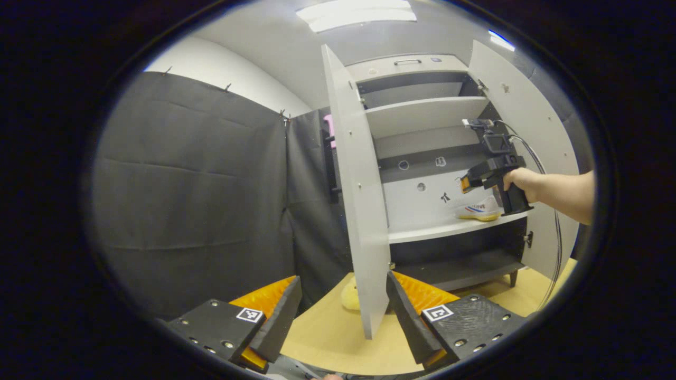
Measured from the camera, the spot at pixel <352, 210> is 22.8 centimetres away.
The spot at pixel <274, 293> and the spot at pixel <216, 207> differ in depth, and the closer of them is the spot at pixel <274, 293>.
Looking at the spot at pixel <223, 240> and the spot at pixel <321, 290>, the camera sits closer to the spot at pixel <223, 240>.
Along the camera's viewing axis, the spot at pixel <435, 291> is 9.3 centimetres out.
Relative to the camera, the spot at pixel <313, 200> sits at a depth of 86.1 centimetres.
